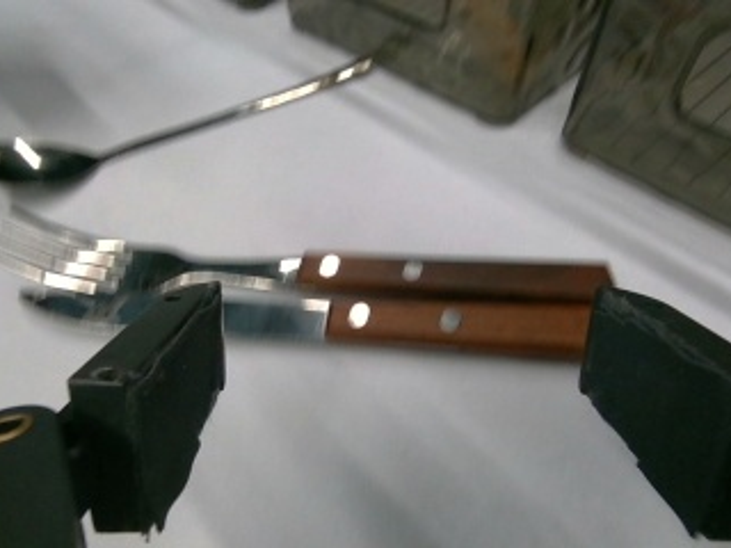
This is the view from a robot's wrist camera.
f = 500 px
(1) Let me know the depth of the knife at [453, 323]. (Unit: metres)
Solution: 0.144 meters
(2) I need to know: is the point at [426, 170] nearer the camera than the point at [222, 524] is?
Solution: nope
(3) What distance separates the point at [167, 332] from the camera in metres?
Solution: 0.069 meters
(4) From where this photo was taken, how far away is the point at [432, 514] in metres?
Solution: 0.121 meters
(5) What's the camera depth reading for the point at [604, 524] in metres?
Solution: 0.118 meters
